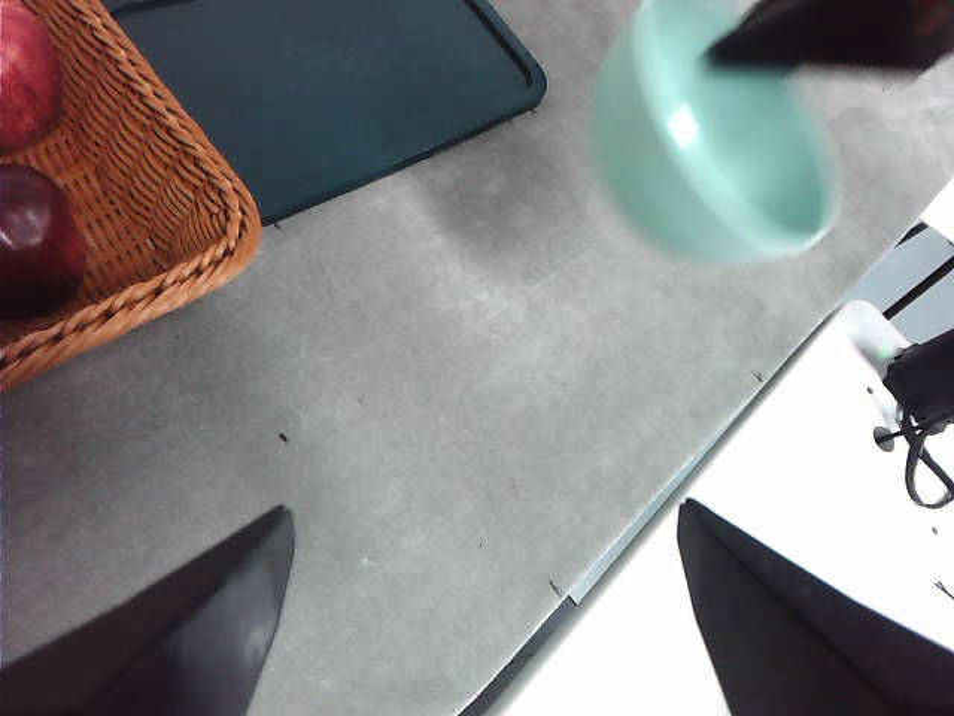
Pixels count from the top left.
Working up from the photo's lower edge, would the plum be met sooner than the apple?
Yes

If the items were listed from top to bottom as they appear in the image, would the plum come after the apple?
Yes

